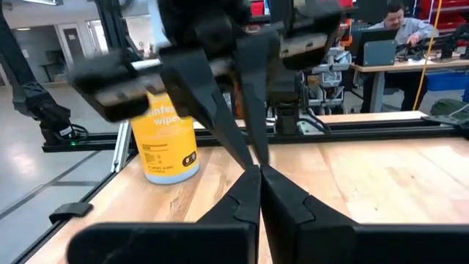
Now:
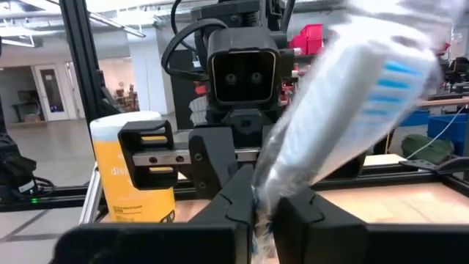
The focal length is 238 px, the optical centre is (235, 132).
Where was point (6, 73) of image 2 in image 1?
[32, 33]
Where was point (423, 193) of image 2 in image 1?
[442, 146]
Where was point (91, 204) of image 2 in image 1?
[121, 149]
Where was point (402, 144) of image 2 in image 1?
[432, 108]
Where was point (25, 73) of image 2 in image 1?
[50, 33]
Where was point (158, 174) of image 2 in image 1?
moved
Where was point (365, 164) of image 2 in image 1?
[385, 119]
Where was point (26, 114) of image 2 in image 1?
[54, 74]
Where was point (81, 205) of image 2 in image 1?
[113, 149]
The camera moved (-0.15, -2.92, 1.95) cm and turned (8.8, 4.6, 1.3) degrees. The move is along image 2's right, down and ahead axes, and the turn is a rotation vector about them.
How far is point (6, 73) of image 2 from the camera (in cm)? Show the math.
In image 1: (32, 33)
Lens distortion: small
Without the rotation = (32, 33) rotated by (-8.8, -4.6, -1.3) degrees = (6, 73)
Shift in x = 6 − 6 = 0 px, too small to triangulate
Depth ≈ 430.5 cm
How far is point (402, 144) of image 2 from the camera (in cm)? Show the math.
In image 1: (432, 108)
Lens distortion: small
Without the rotation = (432, 108) rotated by (-8.8, -4.6, -1.3) degrees = (401, 141)
Shift in y = 141 − 144 = -3 px, too small to triangulate
Depth ≈ 270.6 cm
